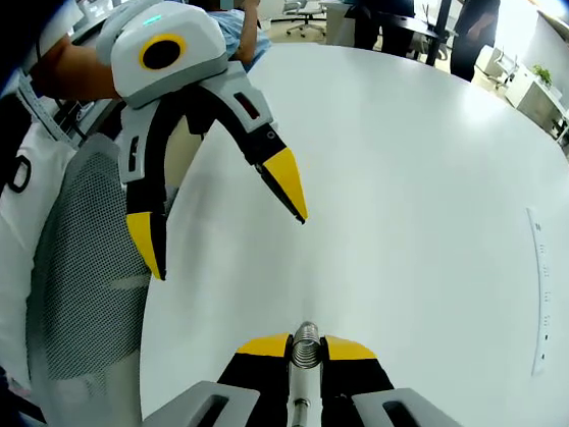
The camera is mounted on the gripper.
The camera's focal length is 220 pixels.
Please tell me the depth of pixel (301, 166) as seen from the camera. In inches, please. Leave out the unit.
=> 10.4
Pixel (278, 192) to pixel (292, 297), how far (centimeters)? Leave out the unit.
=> 11.2
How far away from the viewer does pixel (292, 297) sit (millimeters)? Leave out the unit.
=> 198
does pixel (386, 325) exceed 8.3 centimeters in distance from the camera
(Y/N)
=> Y
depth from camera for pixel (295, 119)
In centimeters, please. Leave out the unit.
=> 30.7
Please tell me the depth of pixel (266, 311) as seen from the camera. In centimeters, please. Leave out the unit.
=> 19.5
